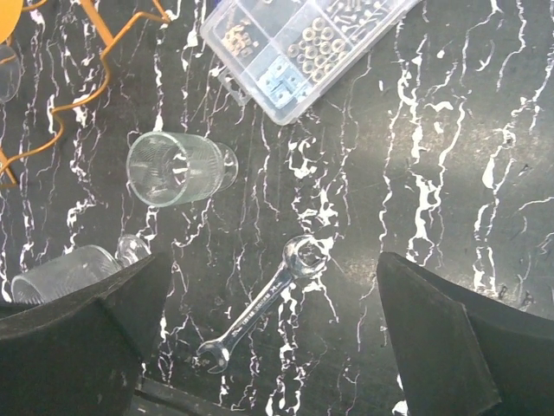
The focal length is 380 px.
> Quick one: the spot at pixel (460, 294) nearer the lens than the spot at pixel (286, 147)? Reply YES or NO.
YES.
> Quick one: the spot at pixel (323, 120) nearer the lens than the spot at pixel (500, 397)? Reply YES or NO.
NO.
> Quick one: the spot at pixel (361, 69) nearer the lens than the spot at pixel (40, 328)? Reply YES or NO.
NO.
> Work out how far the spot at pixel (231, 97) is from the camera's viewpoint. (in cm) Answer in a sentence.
It's about 42.7 centimetres away.
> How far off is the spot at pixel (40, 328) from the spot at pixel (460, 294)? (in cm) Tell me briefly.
9.6 centimetres
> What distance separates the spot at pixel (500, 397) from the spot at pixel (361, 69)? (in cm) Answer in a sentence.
It comes to 35.8 centimetres.
